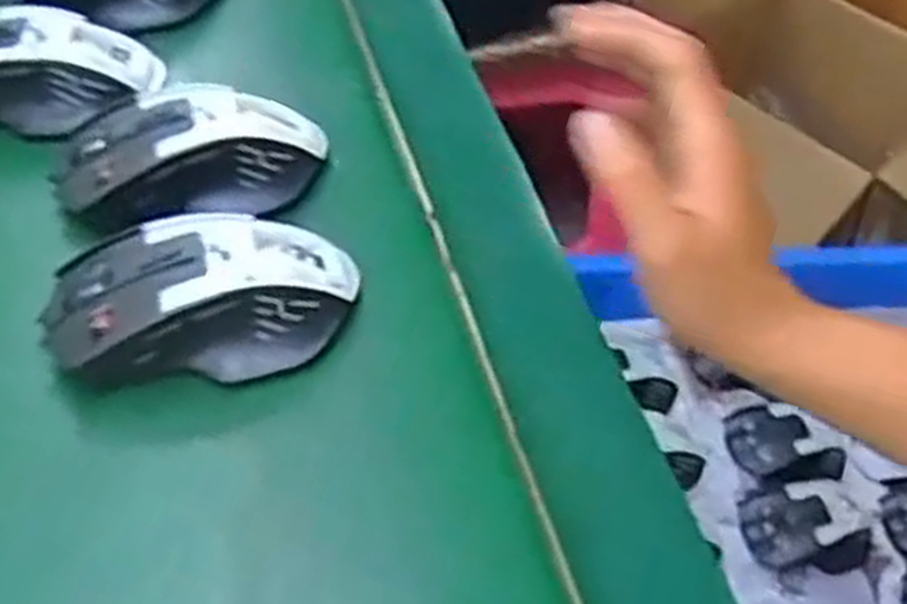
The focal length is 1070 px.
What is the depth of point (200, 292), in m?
0.398
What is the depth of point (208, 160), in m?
0.461
